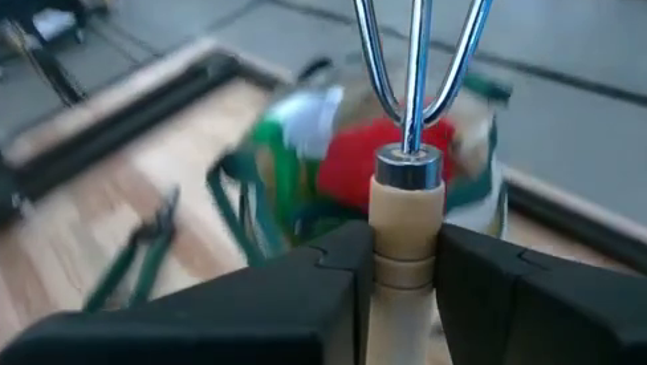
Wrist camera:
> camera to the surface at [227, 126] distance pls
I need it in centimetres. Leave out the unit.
56.7
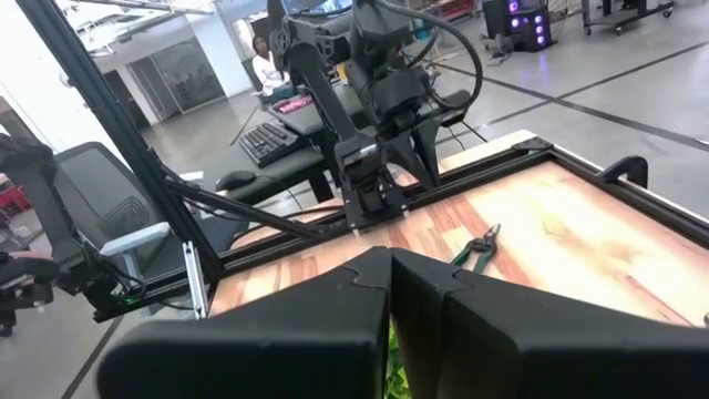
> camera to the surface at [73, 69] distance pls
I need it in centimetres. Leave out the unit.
55.7
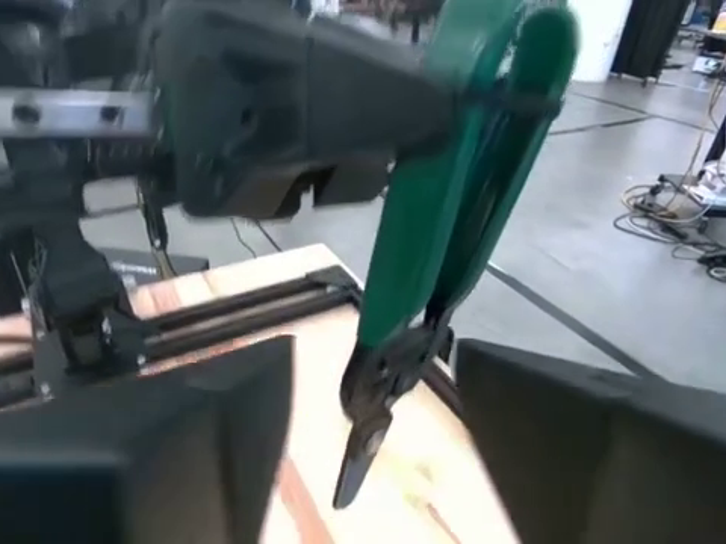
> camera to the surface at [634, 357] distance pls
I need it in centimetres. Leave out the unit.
206.4
